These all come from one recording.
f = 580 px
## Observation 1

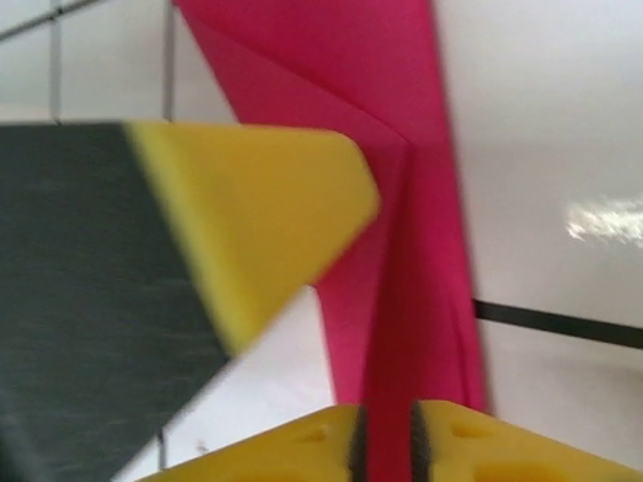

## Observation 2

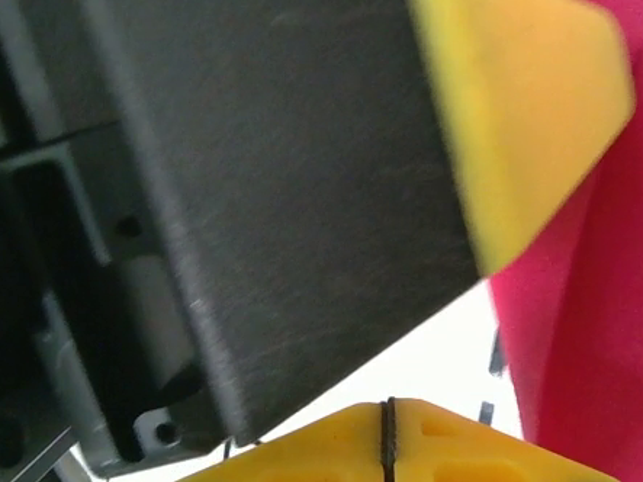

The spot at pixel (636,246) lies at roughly 4 in from the camera.
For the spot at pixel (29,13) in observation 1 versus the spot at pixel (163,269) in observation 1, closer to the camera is the spot at pixel (163,269) in observation 1.
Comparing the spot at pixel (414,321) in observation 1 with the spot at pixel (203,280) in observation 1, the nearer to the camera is the spot at pixel (203,280) in observation 1.
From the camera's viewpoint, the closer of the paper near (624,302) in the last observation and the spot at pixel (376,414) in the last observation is the spot at pixel (376,414) in the last observation.
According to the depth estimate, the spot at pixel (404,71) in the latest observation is 2 in from the camera.
